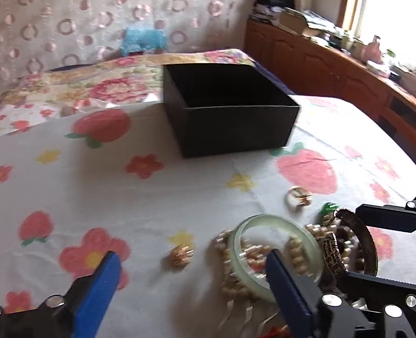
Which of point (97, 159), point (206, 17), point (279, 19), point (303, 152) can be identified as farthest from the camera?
point (206, 17)

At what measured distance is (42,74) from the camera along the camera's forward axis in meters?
1.00

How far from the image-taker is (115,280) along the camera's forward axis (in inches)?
3.81

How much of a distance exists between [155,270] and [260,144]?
17.1 cm

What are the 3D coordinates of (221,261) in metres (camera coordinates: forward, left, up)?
(0.158, -0.010, -0.065)

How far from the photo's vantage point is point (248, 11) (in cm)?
187.9

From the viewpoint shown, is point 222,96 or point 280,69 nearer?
point 222,96

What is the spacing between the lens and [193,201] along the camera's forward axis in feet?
0.64

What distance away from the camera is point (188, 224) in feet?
0.59

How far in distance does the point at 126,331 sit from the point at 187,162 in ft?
0.53

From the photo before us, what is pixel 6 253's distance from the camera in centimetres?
13.1

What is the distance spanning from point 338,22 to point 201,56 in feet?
4.14

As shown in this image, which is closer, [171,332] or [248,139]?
[171,332]

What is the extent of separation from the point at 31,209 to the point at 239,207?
7.40 inches

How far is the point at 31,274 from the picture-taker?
4.91 inches

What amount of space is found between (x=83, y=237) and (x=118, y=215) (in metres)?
0.03

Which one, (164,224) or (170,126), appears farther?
(170,126)

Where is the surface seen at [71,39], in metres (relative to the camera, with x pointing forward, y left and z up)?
(1.458, 1.069, 1.090)

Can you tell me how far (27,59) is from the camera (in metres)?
1.37

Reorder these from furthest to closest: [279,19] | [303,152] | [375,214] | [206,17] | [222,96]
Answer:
[206,17] → [279,19] → [222,96] → [303,152] → [375,214]

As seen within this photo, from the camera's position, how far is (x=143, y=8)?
1.58 m

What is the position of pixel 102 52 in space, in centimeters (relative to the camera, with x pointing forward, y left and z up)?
(167.3, 86.1, 101.0)

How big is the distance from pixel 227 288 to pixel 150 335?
0.06m
